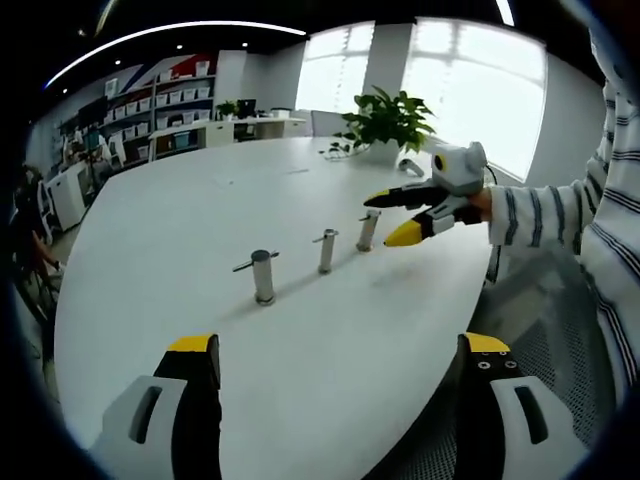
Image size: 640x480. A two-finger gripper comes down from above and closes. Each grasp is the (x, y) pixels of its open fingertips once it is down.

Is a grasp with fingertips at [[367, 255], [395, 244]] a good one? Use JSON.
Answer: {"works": false, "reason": "misses"}

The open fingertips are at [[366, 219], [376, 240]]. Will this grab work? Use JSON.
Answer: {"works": true}

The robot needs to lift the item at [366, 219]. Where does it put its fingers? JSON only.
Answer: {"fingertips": [[353, 232], [381, 226]]}

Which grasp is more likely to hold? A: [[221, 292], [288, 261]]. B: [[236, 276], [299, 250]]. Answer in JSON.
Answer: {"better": "A", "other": "slips"}

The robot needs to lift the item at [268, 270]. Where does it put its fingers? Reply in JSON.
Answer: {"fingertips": [[227, 286], [289, 270]]}

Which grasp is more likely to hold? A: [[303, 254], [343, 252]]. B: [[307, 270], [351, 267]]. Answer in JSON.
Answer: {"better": "A", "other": "misses"}

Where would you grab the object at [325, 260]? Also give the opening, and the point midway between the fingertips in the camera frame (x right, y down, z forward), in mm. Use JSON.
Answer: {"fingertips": [[294, 256], [349, 249]], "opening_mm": 76, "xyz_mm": [-15, 9, 272]}

